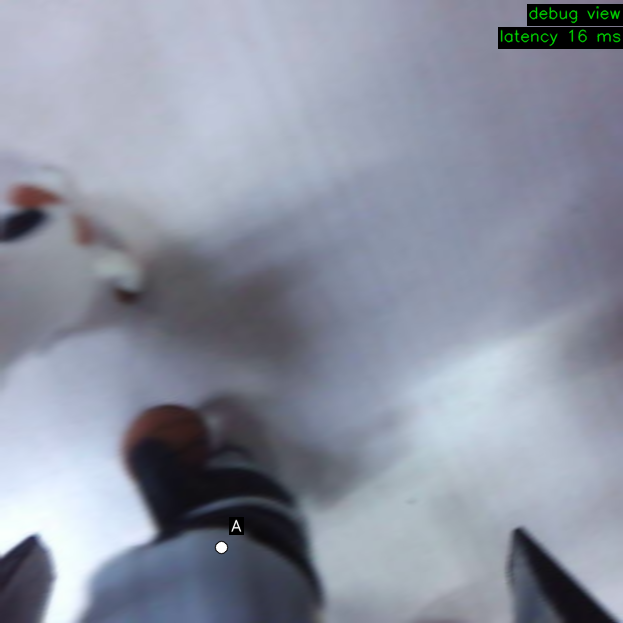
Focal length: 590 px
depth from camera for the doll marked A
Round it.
0.08 m.
